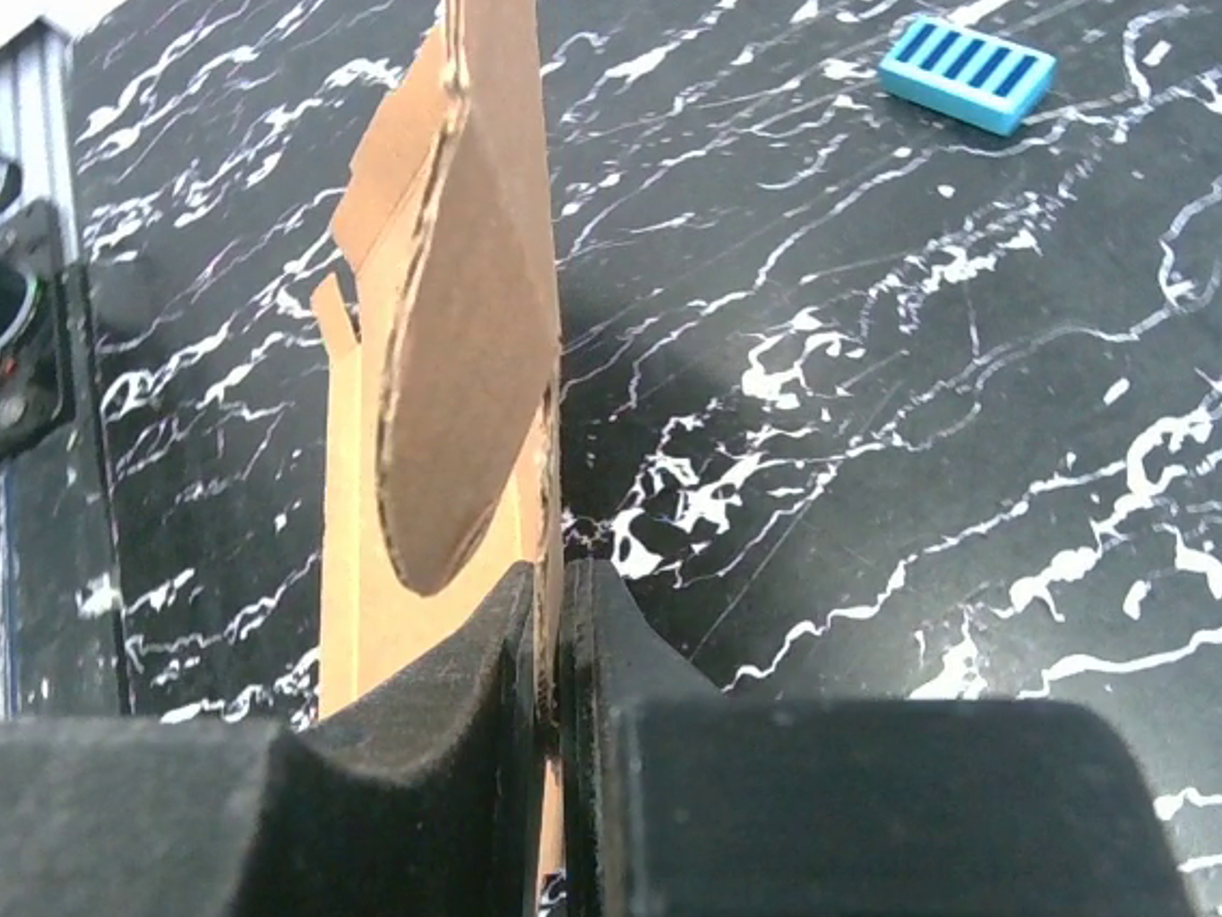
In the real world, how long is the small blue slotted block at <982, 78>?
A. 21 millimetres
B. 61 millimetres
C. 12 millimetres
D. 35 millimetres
B. 61 millimetres
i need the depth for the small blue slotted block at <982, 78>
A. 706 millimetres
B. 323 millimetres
B. 323 millimetres
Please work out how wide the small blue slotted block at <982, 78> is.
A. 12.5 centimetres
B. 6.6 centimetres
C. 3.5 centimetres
C. 3.5 centimetres
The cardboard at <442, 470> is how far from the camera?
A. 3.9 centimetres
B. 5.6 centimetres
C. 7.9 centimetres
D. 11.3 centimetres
D. 11.3 centimetres
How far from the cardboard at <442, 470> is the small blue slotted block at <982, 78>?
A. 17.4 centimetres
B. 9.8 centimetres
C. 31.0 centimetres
C. 31.0 centimetres
